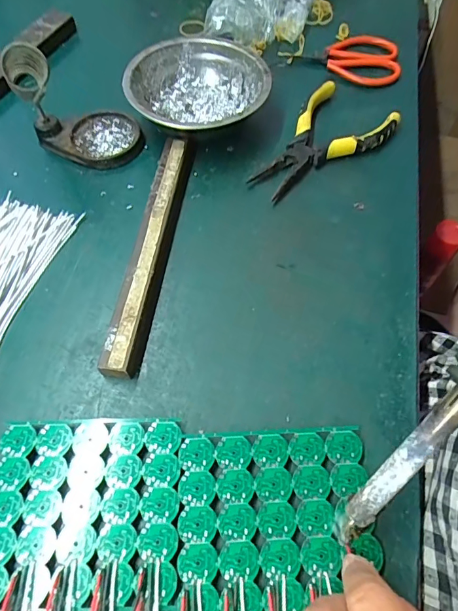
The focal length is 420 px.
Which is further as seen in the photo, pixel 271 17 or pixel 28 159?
pixel 271 17

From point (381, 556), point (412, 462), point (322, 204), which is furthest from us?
point (322, 204)

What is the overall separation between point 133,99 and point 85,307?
18.5 cm

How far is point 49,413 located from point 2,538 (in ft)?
0.236

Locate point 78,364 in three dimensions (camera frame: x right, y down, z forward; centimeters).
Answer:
(-10.3, 4.0, 28.9)

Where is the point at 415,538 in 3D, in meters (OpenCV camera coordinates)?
(0.105, 0.131, 0.238)

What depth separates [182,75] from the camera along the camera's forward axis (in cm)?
41.5

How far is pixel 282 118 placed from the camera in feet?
1.324

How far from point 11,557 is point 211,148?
334 mm

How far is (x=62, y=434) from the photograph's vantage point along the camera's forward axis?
259mm

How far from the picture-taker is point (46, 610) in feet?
0.709

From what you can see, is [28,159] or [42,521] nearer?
[42,521]

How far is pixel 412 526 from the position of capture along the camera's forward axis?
0.790 ft

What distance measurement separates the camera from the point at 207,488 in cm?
24.4

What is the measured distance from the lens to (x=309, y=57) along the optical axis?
17.28 inches

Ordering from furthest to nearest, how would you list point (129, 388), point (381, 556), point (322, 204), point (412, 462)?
point (322, 204) > point (129, 388) > point (381, 556) > point (412, 462)

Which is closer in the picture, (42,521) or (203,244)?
(42,521)

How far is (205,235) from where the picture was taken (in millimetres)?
346

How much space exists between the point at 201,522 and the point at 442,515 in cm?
13.0

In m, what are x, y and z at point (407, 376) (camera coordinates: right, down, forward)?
(0.120, 0.048, 0.284)

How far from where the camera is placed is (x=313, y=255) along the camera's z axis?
13.33 inches

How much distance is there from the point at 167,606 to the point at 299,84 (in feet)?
1.449

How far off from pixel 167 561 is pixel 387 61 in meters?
0.471
